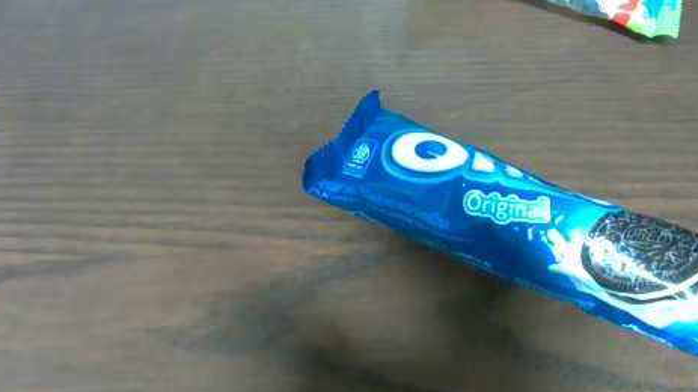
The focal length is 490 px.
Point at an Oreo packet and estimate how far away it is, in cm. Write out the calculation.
Location: (671, 282)
Edges: (537, 289), (577, 195)
Apparent size = sqrt((577 - 537)^2 + (289 - 195)^2) = 102 px
Real size: about 3.8 cm
Distance = focal length * real size / apparent size = 490 * 3.8 / 102 = 18.3 cm
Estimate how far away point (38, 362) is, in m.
0.200
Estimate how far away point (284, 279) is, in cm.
21.2
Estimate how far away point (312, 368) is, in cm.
19.8
